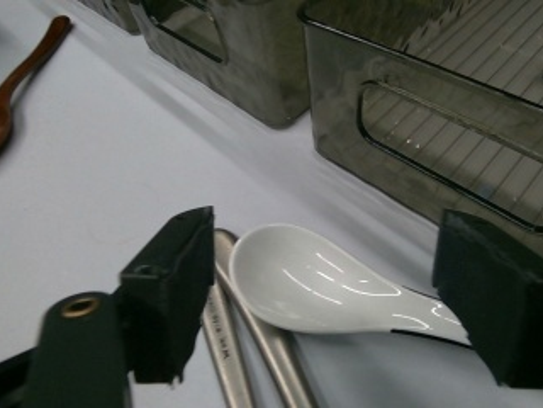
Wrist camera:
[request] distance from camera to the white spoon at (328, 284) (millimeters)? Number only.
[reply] 145
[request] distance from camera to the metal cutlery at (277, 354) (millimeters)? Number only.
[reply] 140
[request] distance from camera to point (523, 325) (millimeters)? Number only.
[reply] 65
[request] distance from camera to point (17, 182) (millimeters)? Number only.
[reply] 225
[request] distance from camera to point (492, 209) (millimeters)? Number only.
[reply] 131
